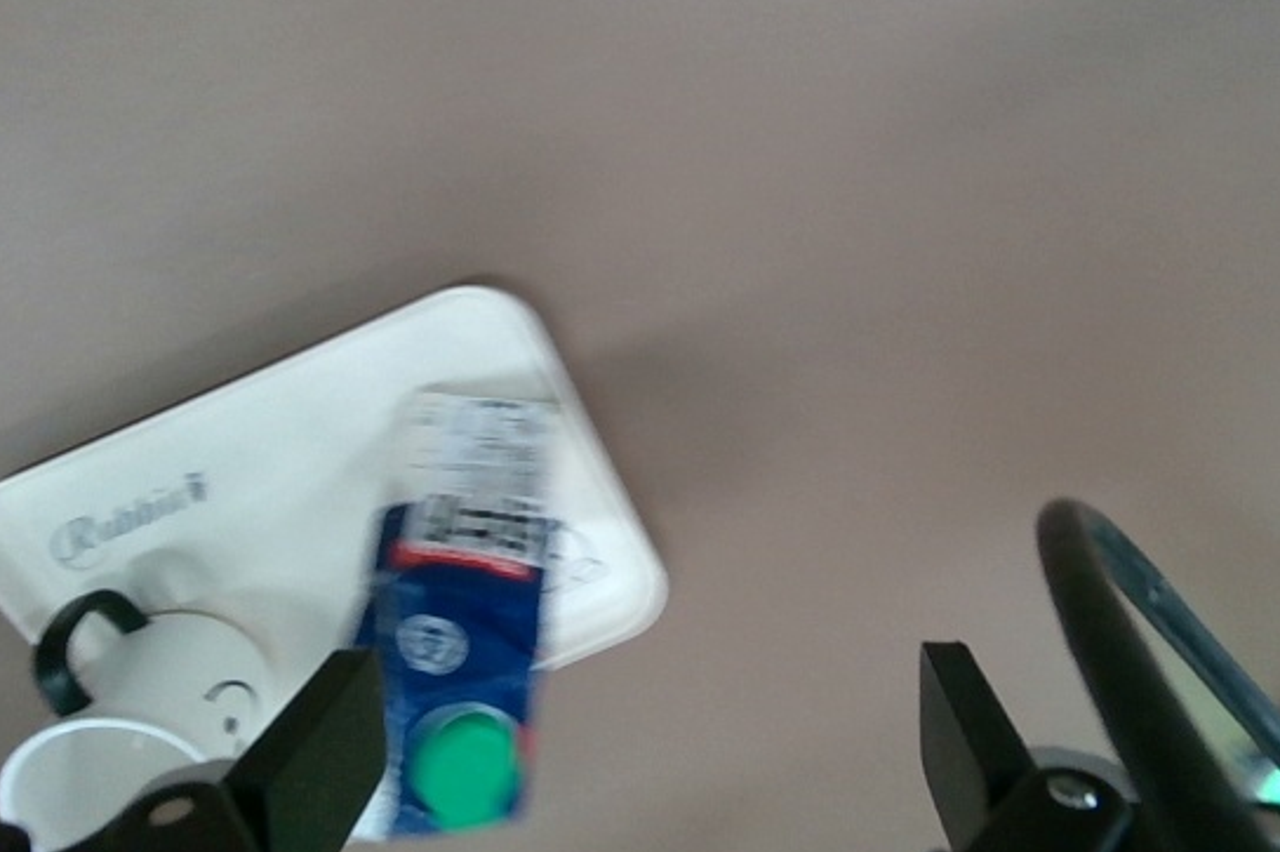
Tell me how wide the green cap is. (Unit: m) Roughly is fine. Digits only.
0.04
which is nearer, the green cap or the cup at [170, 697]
green cap
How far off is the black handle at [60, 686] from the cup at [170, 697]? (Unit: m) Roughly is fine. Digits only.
0.04
